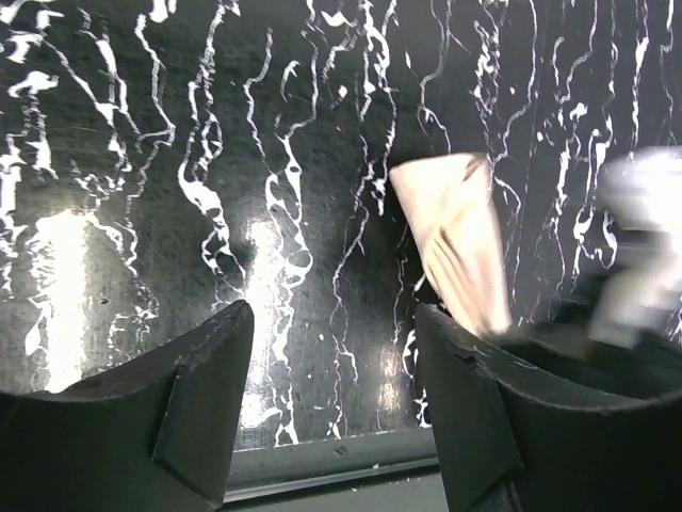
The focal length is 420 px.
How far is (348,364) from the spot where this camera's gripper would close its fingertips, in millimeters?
178

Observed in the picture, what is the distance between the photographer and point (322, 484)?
32.1 cm

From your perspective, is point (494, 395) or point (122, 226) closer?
point (494, 395)

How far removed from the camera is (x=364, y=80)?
0.971 ft

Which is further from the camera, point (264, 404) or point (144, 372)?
point (264, 404)

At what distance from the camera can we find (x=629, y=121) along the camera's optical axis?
405mm

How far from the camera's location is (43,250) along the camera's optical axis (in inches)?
9.19

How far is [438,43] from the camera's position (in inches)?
12.42

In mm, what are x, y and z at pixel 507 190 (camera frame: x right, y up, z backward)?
(142, 60, -356)

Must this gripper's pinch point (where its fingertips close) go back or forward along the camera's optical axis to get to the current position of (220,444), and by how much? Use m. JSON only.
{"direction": "back", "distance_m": 0.040}

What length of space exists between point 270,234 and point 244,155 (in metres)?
0.054

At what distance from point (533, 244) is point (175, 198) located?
0.988ft

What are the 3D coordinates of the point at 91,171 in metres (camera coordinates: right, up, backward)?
(-0.146, 0.051, -0.238)

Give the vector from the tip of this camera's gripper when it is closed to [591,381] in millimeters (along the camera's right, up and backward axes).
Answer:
(111, -34, -31)

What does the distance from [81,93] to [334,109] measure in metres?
0.153

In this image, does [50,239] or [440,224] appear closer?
[50,239]

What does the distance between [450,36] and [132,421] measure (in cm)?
34.3

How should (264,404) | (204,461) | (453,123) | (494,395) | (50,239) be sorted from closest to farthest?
1. (494,395)
2. (204,461)
3. (50,239)
4. (264,404)
5. (453,123)

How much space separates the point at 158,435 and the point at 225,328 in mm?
43

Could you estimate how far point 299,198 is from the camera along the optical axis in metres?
0.287

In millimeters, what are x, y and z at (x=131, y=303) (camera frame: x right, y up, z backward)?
(-130, -27, -254)

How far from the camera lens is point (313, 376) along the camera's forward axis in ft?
1.004

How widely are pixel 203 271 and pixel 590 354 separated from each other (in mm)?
220

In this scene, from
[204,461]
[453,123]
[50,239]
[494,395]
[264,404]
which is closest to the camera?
[494,395]

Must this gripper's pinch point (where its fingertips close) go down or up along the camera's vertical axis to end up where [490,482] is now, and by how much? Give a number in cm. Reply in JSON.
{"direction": "down", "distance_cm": 2.2}

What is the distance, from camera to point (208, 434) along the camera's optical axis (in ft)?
0.326

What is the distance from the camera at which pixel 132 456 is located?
64 mm
